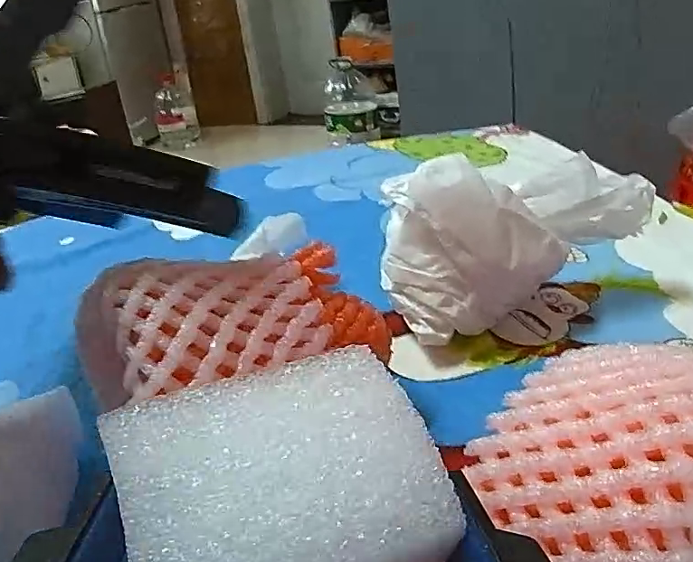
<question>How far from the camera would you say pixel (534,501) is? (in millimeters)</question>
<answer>109 millimeters, roughly.</answer>
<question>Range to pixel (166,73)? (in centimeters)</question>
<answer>That's 329.1 centimeters.</answer>
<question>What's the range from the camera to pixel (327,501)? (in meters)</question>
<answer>That's 0.095 meters.</answer>
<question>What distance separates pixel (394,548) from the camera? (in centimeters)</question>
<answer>Looks like 8.8 centimeters.</answer>
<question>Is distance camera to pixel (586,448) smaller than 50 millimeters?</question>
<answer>no</answer>
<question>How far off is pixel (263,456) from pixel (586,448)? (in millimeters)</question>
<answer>Around 70 millimeters.</answer>
